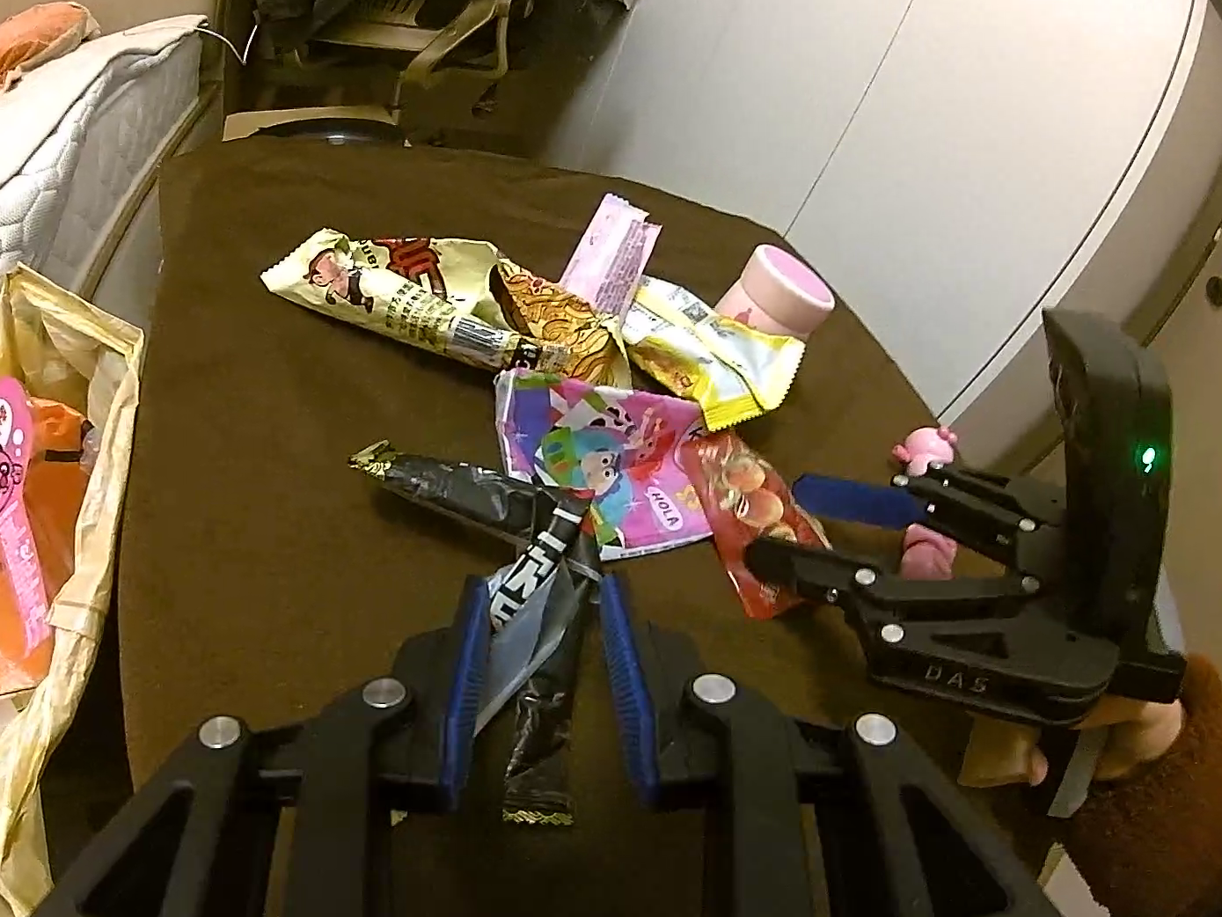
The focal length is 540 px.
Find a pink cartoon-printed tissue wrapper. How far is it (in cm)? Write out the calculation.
Position in the image: (608, 444)
Edges: (596, 385), (609, 559)
Apparent span = √((609 - 596)² + (559 - 385)²) = 174 px
Physical span ≈ 5.7 cm
Depth = focal length · physical span / apparent span = 540 · 5.7 / 174 = 17.7 cm
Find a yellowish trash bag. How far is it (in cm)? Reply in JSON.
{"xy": [85, 365], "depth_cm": 16.5}
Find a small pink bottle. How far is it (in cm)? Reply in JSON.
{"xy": [779, 297], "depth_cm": 23.4}
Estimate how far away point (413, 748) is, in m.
0.07
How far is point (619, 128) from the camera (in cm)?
112.3
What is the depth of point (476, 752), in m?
0.12
